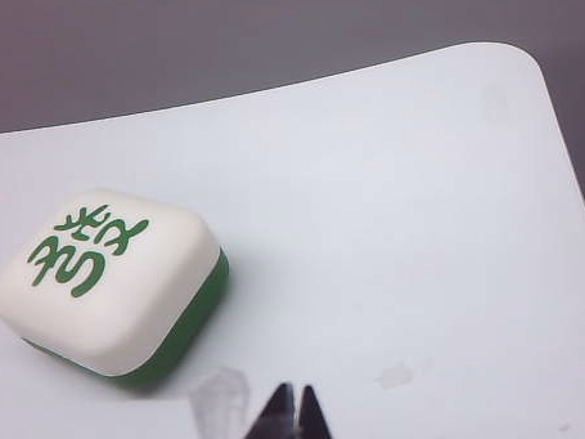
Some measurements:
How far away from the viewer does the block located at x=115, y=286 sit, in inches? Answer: roughly 10.9 in
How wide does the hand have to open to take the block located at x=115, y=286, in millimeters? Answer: roughly 100 mm
